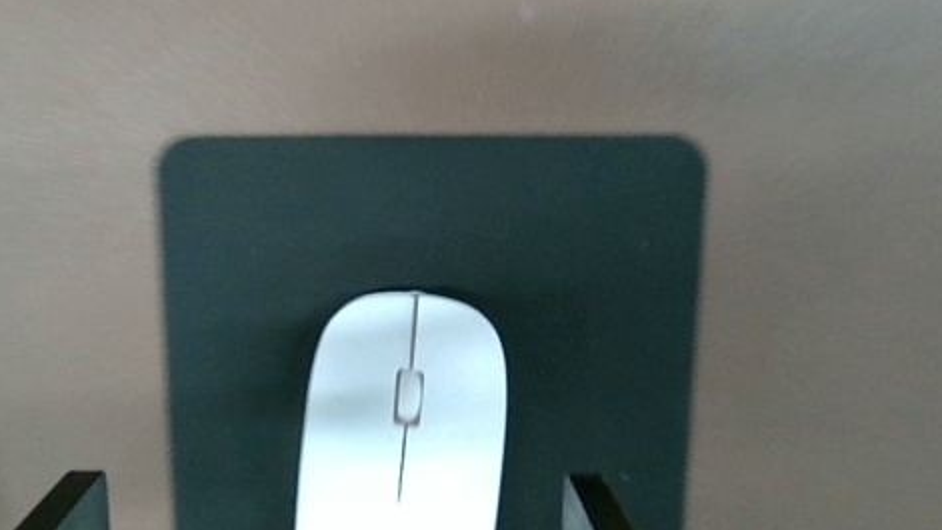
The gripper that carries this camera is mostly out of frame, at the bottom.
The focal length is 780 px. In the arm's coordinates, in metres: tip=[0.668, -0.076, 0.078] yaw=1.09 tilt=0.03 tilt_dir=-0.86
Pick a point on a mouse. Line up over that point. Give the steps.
Mouse: at (407, 389)
Where the gripper would land: (349, 421)
Gap right in the picture ≈ 0.017 m
Gap up in the picture ≈ 0.009 m
Picture right, in the arm's axes = (cos(yaw), sin(yaw)) = (cos(1.09), sin(1.09)) = (0.462, 0.887)
Picture up, in the arm's axes = (-sin(yaw), cos(yaw)) = (-0.887, 0.462)
Move = gap right · picture right + gap up · picture up = 0.017 · (0.462, 0.887) + 0.009 · (-0.887, 0.462) = (0.000, 0.019) m
New position = tip + move = (0.668, -0.076) + (0.000, 0.019) = (0.668, -0.057) m
Distance to move = √(0.000² + 0.019²) = 0.019 m
Lined up to begin with (within 0.02 m)? 0.019 < 0.02, so yes
